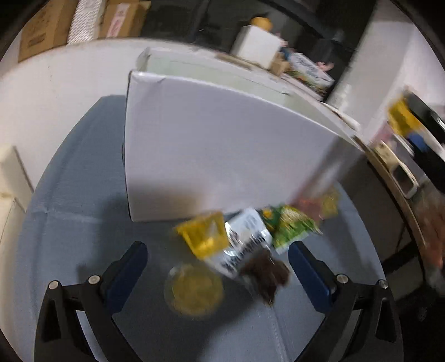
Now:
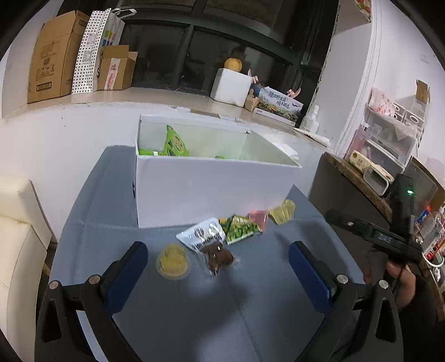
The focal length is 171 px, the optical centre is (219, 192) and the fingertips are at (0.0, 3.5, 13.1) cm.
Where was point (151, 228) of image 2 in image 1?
[153, 222]
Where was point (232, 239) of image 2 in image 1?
[283, 242]
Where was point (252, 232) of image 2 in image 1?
[308, 234]
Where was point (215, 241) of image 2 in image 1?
[259, 248]
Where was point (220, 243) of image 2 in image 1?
[267, 251]
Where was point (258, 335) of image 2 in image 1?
out of view
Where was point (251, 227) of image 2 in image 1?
[308, 226]
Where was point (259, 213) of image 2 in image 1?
[312, 202]
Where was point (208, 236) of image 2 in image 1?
[246, 241]
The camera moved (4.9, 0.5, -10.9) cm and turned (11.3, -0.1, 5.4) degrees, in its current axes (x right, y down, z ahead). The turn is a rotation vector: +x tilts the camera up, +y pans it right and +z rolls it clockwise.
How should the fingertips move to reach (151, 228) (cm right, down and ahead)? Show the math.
Same point in image 1: (153, 222)
Lens distortion: small
With the camera's turn undone = (153, 222) rotated by (-11.3, 0.1, -5.4) degrees = (154, 265)
Parallax in y = 265 - 228 = 37 px
Pixels from centre = 265 - 192 = 73 px
Depth = (focal length * move down - pixels from centre * move ahead) / parallax = (171 * 0.5 - 73 * (-10.9)) / 37 = (85.5 - (-795.7)) / 37 = 881.2 / 37 = 23.8 cm
Right of the camera ~ -10.1 cm
Down from the camera ~ 5.3 cm
Offset = (right, down, depth) - fingertips = (-10.1, 5.3, 23.8) - (0.0, 3.5, 13.1) = (-10.1, 1.8, 10.7) cm
If I closed now, would that point be between the fingertips? no
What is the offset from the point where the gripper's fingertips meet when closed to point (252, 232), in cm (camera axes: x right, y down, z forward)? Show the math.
Same point in image 1: (308, 234)
Lens distortion: too large to triangulate
Estimated depth ~ 26.2 cm
Right of the camera = (x - centre x) * depth / focal length = (252 - 219) * 26.2 / 171 = 5.1 cm
Down from the camera = (y - centre y) * depth / focal length = (232 - 192) * 26.2 / 171 = 6.1 cm
Offset = (right, down, depth) - fingertips = (5.1, 6.1, 26.2) - (0.0, 3.5, 13.1) = (5.1, 2.6, 13.1) cm
If I closed now, would that point be between the fingertips? no
